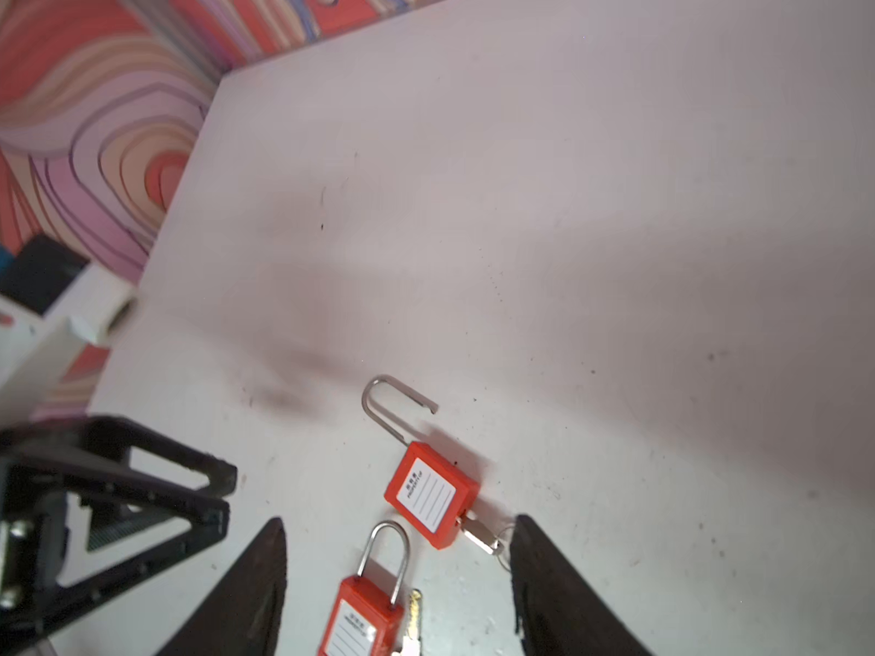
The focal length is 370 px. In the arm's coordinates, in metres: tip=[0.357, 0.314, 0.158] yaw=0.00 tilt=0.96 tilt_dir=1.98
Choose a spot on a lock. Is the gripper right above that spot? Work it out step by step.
Lock: at (367, 616)
Where the gripper would land: (512, 506)
Offset right in the image ≈ -0.086 m
Offset up in the image ≈ -0.055 m
Image right, in the arm's axes = (cos(yaw), sin(yaw)) = (cos(0.00), sin(0.00)) = (1.000, 0.000)
Image up, in the arm's axes = (-sin(yaw), cos(yaw)) = (0.000, 1.000)
Move = offset right * image right + offset up * image up = -0.086 * (1.000, 0.000) + (-0.055) * (0.000, 1.000) = (-0.086, -0.055) m
Goal = tip + move = (0.357, 0.314) + (-0.086, -0.055) = (0.271, 0.259) m
Length of the move = sqrt((-0.086)^2 + (-0.055)^2) = 0.102 m
Lined up (within 0.02 m)? 0.102 >= 0.02, so no
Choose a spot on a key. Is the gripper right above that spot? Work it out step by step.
Key: at (411, 632)
Where the gripper would land: (512, 506)
Offset right in the image ≈ -0.068 m
Offset up in the image ≈ -0.065 m
Image right, in the arm's axes = (cos(yaw), sin(yaw)) = (cos(0.00), sin(0.00)) = (1.000, 0.000)
Image up, in the arm's axes = (-sin(yaw), cos(yaw)) = (0.000, 1.000)
Move = offset right * image right + offset up * image up = -0.068 * (1.000, 0.000) + (-0.065) * (0.000, 1.000) = (-0.068, -0.065) m
Goal = tip + move = (0.357, 0.314) + (-0.068, -0.065) = (0.289, 0.249) m
Length of the move = sqrt((-0.068)^2 + (-0.065)^2) = 0.094 m
Lined up (within 0.02 m)? 0.094 >= 0.02, so no
